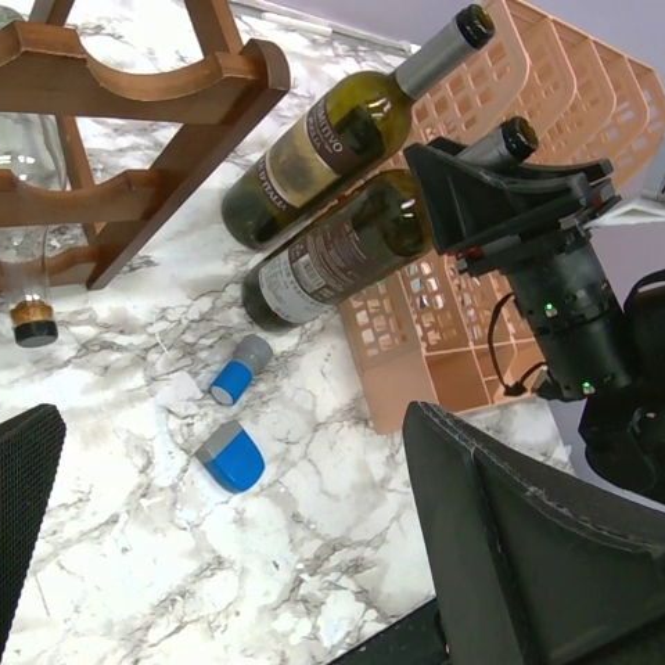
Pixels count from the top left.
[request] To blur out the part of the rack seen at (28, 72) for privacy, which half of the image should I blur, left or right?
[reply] Left.
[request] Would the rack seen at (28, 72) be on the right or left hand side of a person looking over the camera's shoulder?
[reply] Left.
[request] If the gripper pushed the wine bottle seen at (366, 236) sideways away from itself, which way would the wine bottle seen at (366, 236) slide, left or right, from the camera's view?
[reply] Right.
